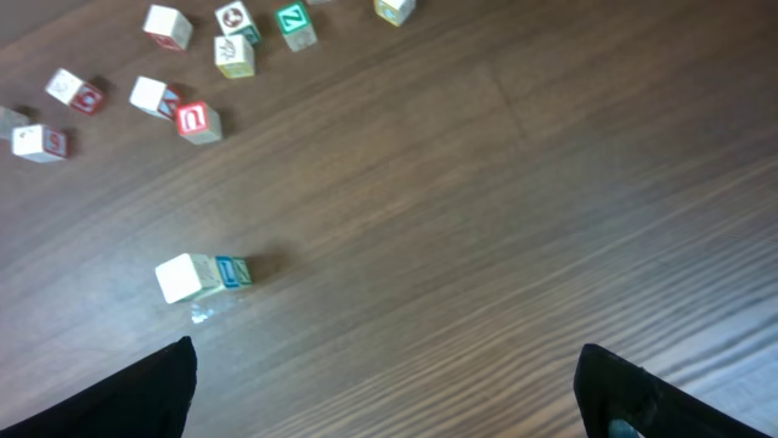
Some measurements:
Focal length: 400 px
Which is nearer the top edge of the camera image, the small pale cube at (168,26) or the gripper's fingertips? the small pale cube at (168,26)
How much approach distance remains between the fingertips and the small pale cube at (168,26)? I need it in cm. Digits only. 37.7
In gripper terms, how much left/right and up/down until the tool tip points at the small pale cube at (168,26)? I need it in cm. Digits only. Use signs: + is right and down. -22.7, -8.4
